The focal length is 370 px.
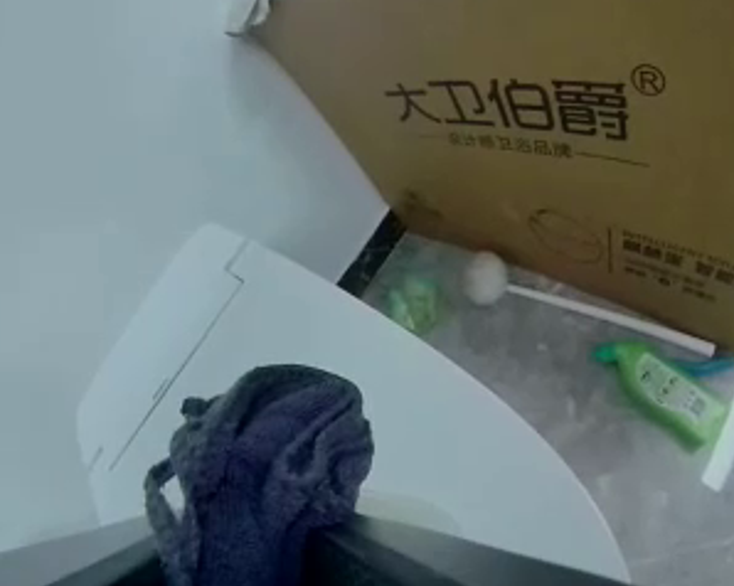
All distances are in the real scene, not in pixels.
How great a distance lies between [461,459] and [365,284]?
76.9 cm

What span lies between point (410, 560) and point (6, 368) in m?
0.727

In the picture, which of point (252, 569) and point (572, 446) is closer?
point (252, 569)

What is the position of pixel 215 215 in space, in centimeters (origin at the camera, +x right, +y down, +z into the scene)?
(-27.2, -14.8, 63.9)

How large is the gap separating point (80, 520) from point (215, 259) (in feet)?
2.555

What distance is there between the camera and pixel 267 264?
1.327 feet

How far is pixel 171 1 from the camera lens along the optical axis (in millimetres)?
460

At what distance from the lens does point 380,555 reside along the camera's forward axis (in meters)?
0.072

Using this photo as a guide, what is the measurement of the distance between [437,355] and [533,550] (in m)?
0.134

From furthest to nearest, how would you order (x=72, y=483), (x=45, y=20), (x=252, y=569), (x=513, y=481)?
(x=72, y=483), (x=45, y=20), (x=513, y=481), (x=252, y=569)

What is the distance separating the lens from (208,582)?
6.6 centimetres

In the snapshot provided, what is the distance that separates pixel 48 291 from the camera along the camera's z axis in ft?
1.522

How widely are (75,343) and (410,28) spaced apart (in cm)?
71.1

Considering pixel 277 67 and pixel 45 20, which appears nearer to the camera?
pixel 45 20

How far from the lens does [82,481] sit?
0.598m

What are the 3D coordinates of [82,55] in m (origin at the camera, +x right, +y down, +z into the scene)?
(-0.394, -0.374, 0.399)

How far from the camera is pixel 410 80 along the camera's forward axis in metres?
0.500

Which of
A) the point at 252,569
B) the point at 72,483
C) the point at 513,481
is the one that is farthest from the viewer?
the point at 72,483

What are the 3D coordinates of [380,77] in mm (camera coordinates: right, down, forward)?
(32, -317, 527)

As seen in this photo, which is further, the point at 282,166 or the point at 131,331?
the point at 282,166

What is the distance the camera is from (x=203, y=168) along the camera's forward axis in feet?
1.953

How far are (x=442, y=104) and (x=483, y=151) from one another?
9.3cm

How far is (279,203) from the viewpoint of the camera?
2.380 ft
